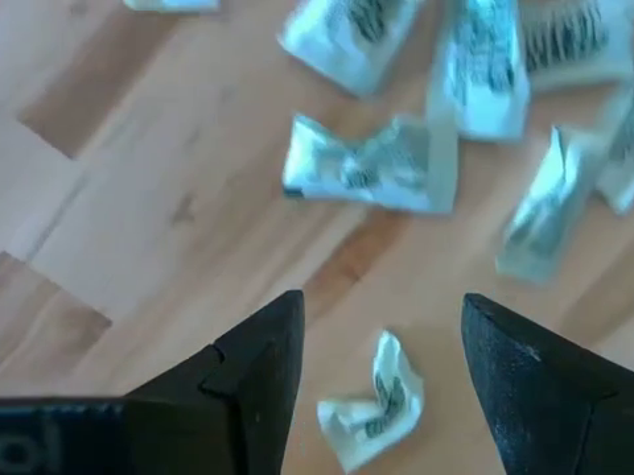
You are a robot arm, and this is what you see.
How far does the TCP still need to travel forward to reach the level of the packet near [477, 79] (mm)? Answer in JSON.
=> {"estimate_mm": 61}
